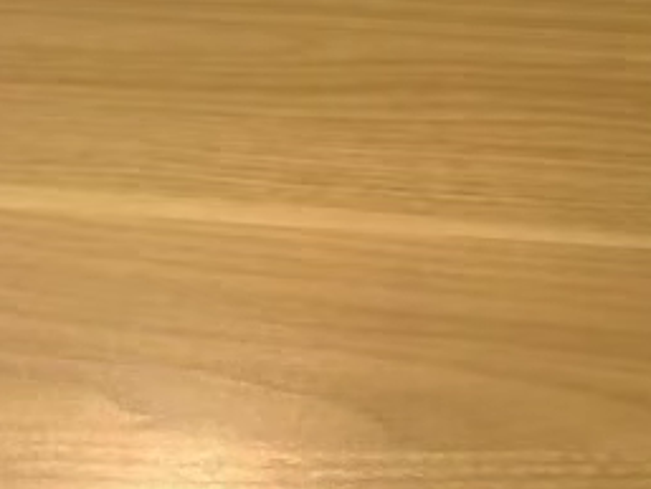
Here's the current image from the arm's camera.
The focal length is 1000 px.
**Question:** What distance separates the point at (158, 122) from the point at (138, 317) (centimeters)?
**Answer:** approx 9.1 cm

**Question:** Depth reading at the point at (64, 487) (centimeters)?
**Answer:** It's roughly 24.8 cm from the lens.

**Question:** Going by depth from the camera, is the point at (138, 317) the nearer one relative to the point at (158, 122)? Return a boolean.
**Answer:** True

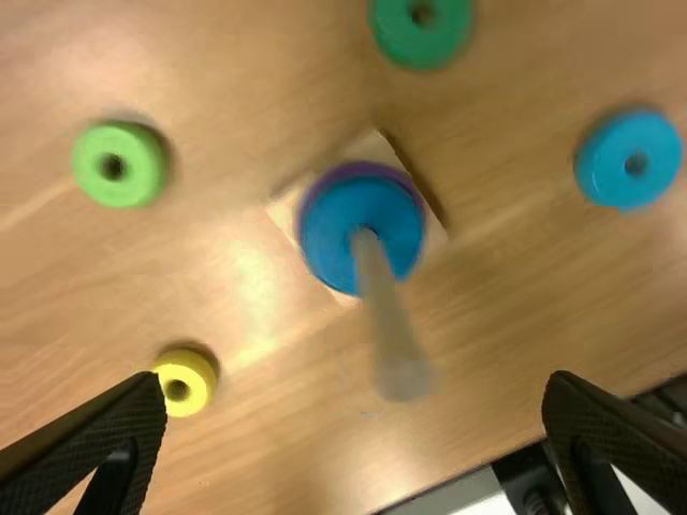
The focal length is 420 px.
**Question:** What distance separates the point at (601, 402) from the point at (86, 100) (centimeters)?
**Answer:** approx 29.7 cm

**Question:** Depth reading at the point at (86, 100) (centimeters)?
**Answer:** It's roughly 25.2 cm from the lens.

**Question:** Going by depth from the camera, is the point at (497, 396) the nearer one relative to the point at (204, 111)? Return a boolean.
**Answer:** False

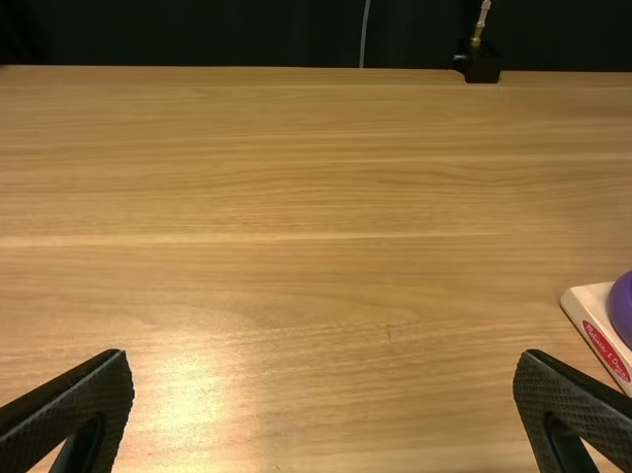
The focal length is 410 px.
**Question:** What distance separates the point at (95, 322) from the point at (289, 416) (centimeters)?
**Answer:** approx 13.6 cm

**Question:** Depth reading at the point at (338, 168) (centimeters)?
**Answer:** It's roughly 38.5 cm from the lens.

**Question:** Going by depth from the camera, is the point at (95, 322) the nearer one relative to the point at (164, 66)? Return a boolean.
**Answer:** True

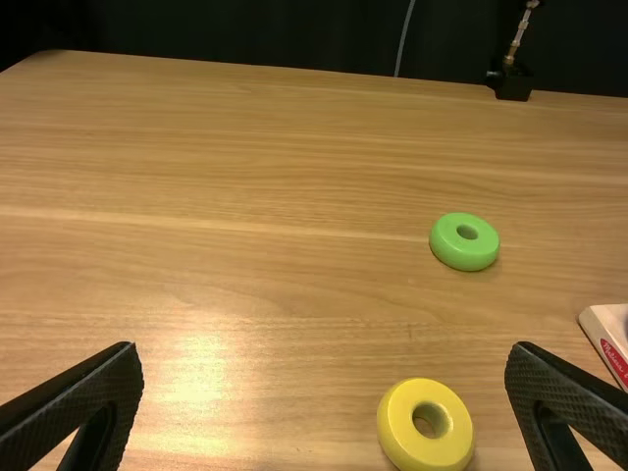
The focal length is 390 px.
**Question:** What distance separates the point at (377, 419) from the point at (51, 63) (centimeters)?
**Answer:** approx 60.9 cm

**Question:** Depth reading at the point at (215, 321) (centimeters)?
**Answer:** It's roughly 24.4 cm from the lens.

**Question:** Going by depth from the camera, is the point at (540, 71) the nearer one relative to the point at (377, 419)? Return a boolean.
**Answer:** False

